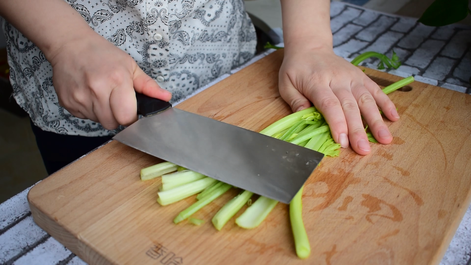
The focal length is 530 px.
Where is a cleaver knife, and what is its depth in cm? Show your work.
Location: (221, 150)
Edges: (129, 126), (307, 176)
Size in the image = √((307 - 129)² + (176 - 126)²) = 185 px
True size ≈ 17.9 cm
Depth = focal length · true size / size in the image = 530 · 17.9 / 185 = 51.3 cm
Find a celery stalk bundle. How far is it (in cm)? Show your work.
Location: (256, 211)
Edges: (160, 204), (412, 81)
Size in the image = √((412 - 160)² + (204 - 81)²) = 280 px
True size ≈ 25.9 cm
Depth = focal length · true size / size in the image = 530 · 25.9 / 280 = 49.0 cm
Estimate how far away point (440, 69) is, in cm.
75.2
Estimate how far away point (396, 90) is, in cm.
64.1
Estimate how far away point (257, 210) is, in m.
0.46
